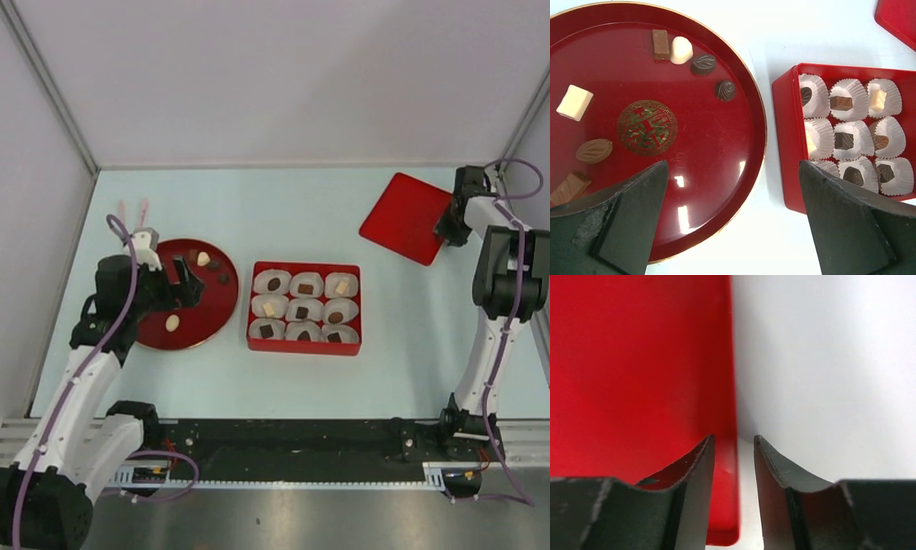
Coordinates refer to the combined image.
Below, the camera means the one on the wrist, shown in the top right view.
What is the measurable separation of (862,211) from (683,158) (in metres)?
0.235

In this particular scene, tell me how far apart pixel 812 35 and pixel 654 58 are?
269 millimetres

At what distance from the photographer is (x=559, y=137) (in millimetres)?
243

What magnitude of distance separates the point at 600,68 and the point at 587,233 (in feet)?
0.835

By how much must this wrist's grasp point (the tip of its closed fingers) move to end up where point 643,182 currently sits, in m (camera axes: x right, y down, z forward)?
(-0.044, 0.004, -0.038)

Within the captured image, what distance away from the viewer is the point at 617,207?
87mm

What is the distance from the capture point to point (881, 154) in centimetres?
37.9

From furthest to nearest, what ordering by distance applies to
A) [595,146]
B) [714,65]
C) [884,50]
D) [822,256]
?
[884,50] → [714,65] → [595,146] → [822,256]

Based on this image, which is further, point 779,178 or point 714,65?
point 779,178

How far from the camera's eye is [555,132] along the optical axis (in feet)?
0.795

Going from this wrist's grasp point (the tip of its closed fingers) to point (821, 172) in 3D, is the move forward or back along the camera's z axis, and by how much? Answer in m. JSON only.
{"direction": "back", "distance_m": 0.034}

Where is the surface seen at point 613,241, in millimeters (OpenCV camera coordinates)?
(-46, 39, 84)

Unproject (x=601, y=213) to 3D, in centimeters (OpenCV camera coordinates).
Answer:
(-4.6, 2.6, 7.7)

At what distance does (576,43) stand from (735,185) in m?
0.260

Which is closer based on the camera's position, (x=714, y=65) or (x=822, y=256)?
(x=822, y=256)

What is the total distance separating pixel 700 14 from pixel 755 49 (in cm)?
9.4

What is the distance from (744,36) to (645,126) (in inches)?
7.82

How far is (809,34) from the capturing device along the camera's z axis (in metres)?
0.383

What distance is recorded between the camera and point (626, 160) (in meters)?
0.262

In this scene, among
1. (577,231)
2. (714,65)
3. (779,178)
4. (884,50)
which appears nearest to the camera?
(577,231)

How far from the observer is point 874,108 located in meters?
0.390

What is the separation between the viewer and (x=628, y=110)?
10.61 inches

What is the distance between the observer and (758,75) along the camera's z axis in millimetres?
339

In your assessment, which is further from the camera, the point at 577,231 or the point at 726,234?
the point at 726,234

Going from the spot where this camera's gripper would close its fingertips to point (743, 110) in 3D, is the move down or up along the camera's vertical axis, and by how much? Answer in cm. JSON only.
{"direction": "up", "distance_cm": 5.9}

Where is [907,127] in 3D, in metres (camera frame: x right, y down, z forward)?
(0.305, -0.021, 0.390)

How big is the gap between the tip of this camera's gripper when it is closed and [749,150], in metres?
0.162
